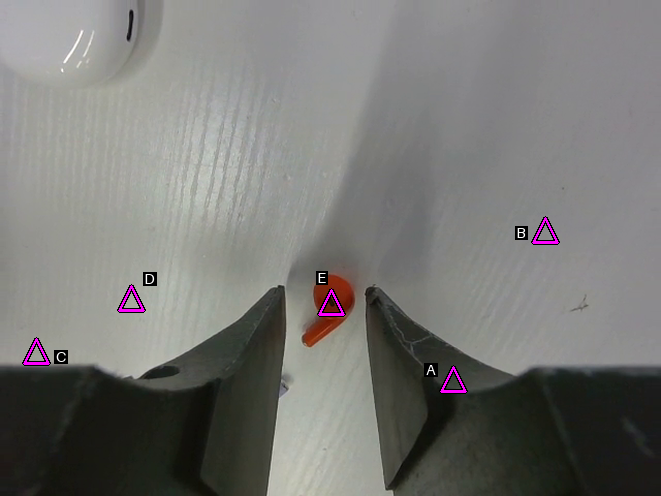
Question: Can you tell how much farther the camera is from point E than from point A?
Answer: Around 86 millimeters deeper.

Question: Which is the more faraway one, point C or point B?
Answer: That would be point C.

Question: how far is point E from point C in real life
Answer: Around 135 millimeters, point to point.

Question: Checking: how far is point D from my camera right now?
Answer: Approximately 164 millimeters.

